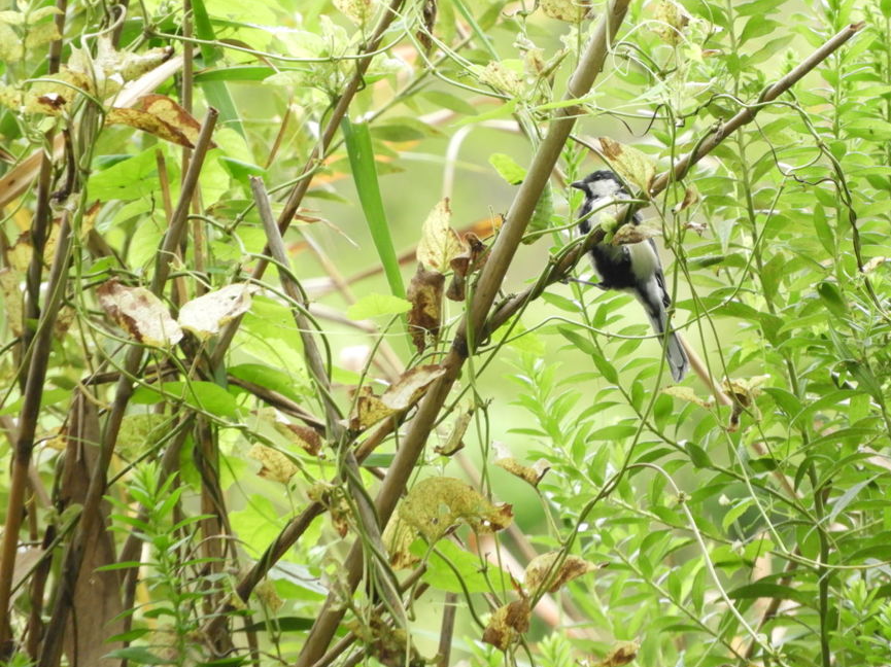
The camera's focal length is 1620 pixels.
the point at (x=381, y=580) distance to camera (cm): 93.8
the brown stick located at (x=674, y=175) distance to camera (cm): 92.8
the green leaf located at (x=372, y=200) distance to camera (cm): 105.3
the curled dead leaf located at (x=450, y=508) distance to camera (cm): 95.4
